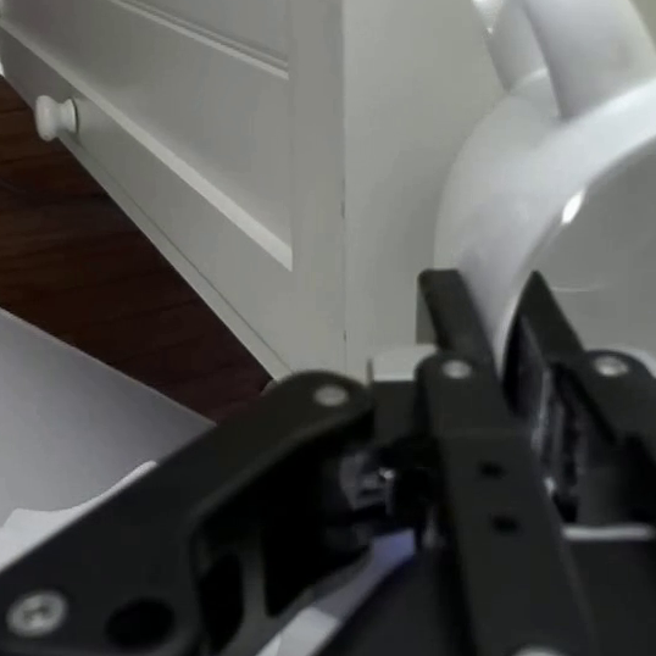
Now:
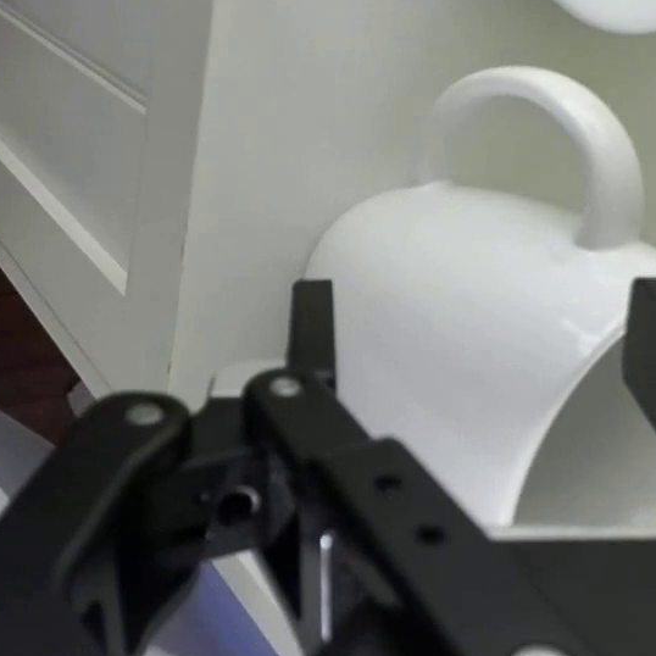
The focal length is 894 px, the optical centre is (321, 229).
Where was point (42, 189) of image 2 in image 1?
[202, 180]
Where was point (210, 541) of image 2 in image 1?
on the gripper
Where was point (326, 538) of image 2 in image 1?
on the gripper
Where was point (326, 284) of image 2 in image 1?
moved
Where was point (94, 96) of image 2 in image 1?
[239, 74]
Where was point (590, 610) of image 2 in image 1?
on the gripper
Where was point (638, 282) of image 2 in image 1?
moved
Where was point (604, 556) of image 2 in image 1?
on the gripper
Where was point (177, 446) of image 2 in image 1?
on the gripper
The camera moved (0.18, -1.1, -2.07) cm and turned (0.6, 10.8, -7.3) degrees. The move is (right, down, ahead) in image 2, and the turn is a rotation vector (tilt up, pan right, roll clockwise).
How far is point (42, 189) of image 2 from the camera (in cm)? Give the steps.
In image 1: (202, 180)
Lens distortion: small
Corrected for the turn = (202, 180) rotated by (-0.6, -10.8, 7.3) degrees = (32, 161)
Disparity in y = 161 − 189 = -28 px
Pixels from centre = 161 − 229 = -68 px
Depth = (focal length × move down − pixels from centre × move ahead) ÷ disparity = (894 × (-1.1) − (-68) × (-2.07)) ÷ (-28) = (-983.4 − 140.76) ÷ (-28) = -1124.16 ÷ (-28) = 40.1 cm
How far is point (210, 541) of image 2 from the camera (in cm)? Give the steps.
In image 1: it moves with the camera, so can't triangulate
Depth by eye ≈ 11.7 cm
